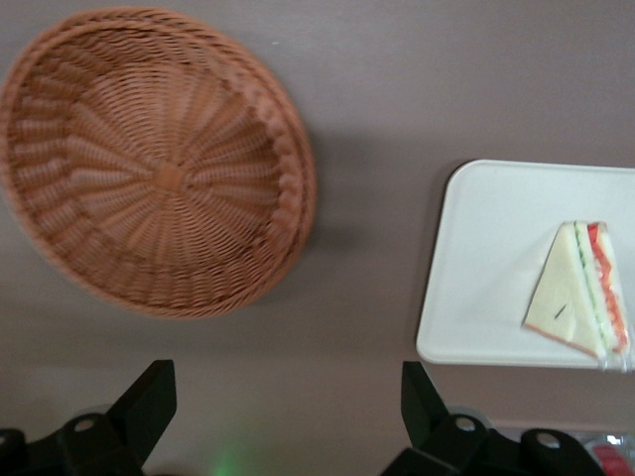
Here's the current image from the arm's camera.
Q: Looking at this photo, is pixel [397, 397] farther from the camera than pixel [317, 258]? Reply YES or NO.
A: YES
Q: Tell me how far into the scene pixel [526, 103] sits, measured from the camera. I need it in cm.
A: 38.4
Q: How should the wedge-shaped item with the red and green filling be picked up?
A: Grip it gently so that it isn't squashed.
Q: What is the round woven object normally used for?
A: It is normally used for holding or serving things such as bread or fruit.
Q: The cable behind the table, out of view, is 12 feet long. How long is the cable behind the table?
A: The cable is 12 feet long.
Q: How much distance separates the camera from pixel [294, 332], in cm?
A: 49.5
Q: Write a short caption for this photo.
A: Wicker basket beside a sandwich on a white tray
Q: Depth ordering question: the basket at [154, 164] in front of pixel [287, 404] relative to the camera? Reply YES or NO.
A: YES
